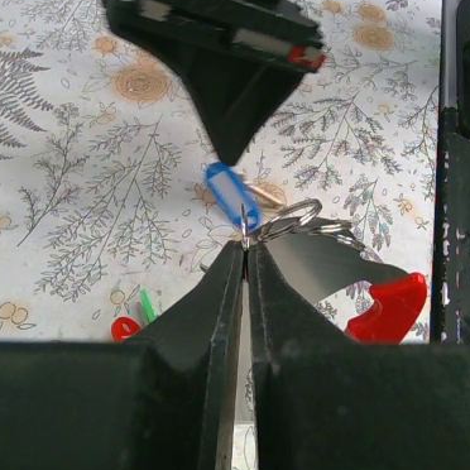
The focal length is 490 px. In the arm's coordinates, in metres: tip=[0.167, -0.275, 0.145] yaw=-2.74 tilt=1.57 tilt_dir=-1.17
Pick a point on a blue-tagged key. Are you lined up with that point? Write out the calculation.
Blue-tagged key: at (222, 182)
Going straight down, the gripper lands at: (217, 390)
Offset right in the picture ≈ -0.004 m
Offset up in the picture ≈ 0.122 m
Picture right, in the arm's axes = (cos(yaw), sin(yaw)) = (cos(-2.74), sin(-2.74)) = (-0.920, -0.391)
Picture up, in the arm's axes = (-sin(yaw), cos(yaw)) = (0.391, -0.920)
Move = offset right × picture right + offset up × picture up = -0.004 × (-0.920, -0.391) + 0.122 × (0.391, -0.920) = (0.051, -0.111) m
Goal = tip + move = (0.167, -0.275) + (0.051, -0.111) = (0.218, -0.386) m
Distance to move = √(0.051² + (-0.111)²) = 0.122 m
Lined up (within 0.02 m)? 0.122 ≥ 0.02, so no
